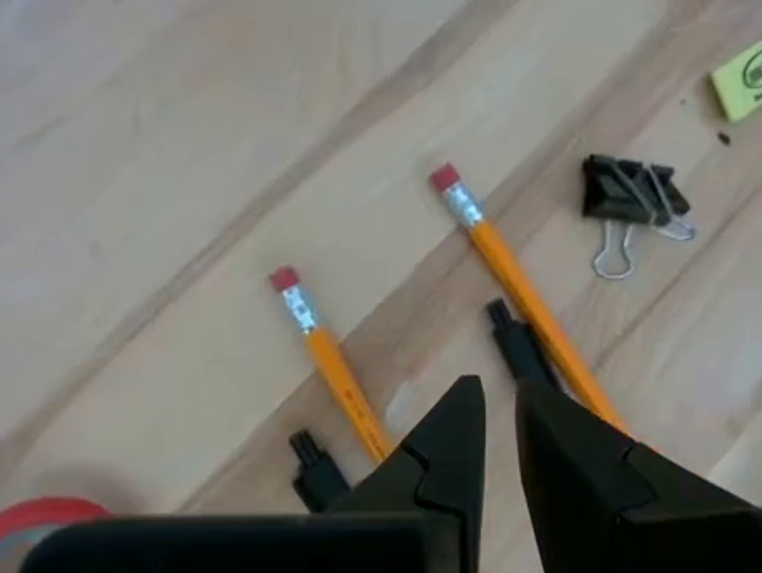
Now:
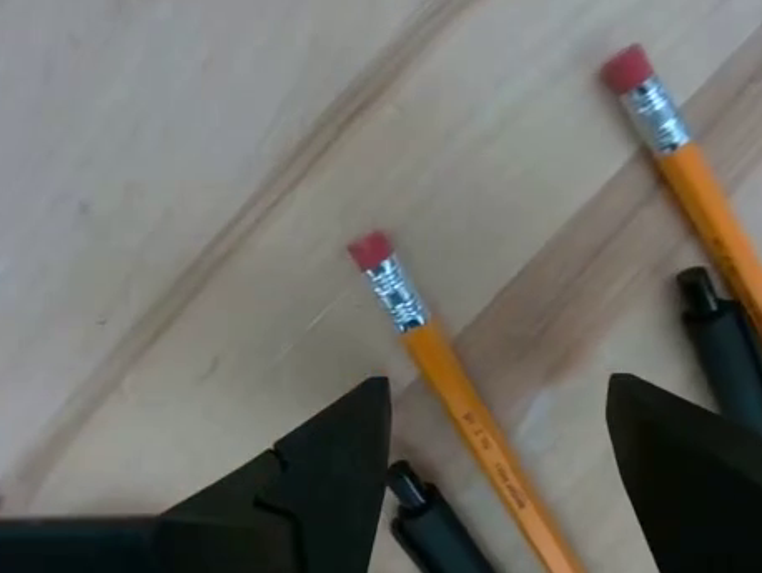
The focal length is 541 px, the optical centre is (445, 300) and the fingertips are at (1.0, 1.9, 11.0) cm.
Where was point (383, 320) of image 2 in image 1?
[290, 326]
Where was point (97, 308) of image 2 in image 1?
[93, 315]
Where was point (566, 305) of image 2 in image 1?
[416, 323]
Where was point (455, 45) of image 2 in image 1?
[341, 160]
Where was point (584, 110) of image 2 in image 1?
[422, 201]
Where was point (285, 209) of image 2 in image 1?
[228, 253]
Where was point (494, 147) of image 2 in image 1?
[365, 221]
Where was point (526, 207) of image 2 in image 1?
[384, 260]
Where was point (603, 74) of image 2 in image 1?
[431, 179]
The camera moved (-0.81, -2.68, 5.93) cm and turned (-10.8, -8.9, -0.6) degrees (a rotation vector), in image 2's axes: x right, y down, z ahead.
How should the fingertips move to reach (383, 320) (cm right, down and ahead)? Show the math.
Match in image 1: (290, 326)
Lens distortion: small
Without the rotation = (290, 326) rotated by (10.8, 8.9, 0.6) degrees = (377, 223)
Parallax in y = 223 - 320 = -97 px
Pixels from centre = 223 - 300 = -77 px
Depth = (focal length * move down - pixels from centre * move ahead) / parallax = (541 * (-2.68) - (-77) * 5.93) / (-97) = (-1449.88 - (-456.61)) / (-97) = -993.27 / (-97) = 10.2 cm
Right of the camera = (x - centre x) * depth / focal length = (383 - 445) * 10.2 / 541 = -1.2 cm
Down from the camera = (y - centre y) * depth / focal length = (320 - 300) * 10.2 / 541 = 0.4 cm
Offset = (right, down, depth) - fingertips = (-1.2, 0.4, 10.2) - (1.0, 1.9, 11.0) = (-2.2, -1.5, -0.8) cm
Between the fingers? maybe
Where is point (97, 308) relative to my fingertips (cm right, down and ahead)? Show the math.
Match in image 1: (93, 315)
Lens distortion: small
Without the rotation = (93, 315) rotated by (10.8, 8.9, 0.6) degrees = (199, 212)
Parallax in x = 199 - 97 = 102 px
Pixels from centre = 199 - 445 = -246 px
Depth = (focal length * move right - pixels from centre * move ahead) / parallax = (541 * (-0.81) - (-246) * 5.93) / 102 = (-438.21 - (-1458.78)) / 102 = 1020.57 / 102 = 10.0 cm
Right of the camera = (x - centre x) * depth / focal length = (97 - 445) * 10.0 / 541 = -6.4 cm
Down from the camera = (y - centre y) * depth / focal length = (308 - 300) * 10.0 / 541 = 0.1 cm
Offset = (right, down, depth) - fingertips = (-6.4, 0.1, 10.0) - (1.0, 1.9, 11.0) = (-7.4, -1.8, -1.0) cm
Between the fingers? no
